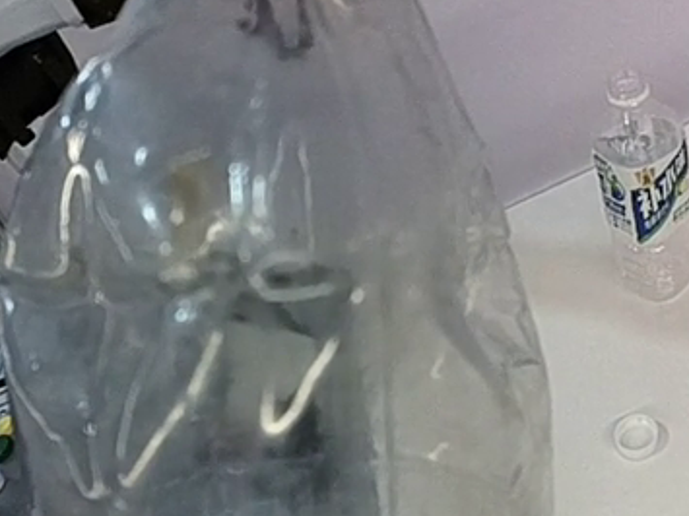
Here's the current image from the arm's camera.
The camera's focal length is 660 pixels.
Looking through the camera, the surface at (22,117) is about 0.42 metres away.
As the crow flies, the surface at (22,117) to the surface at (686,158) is 0.48 metres.
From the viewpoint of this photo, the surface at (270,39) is 0.06 metres away.
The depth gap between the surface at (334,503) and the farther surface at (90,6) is 0.21 metres.
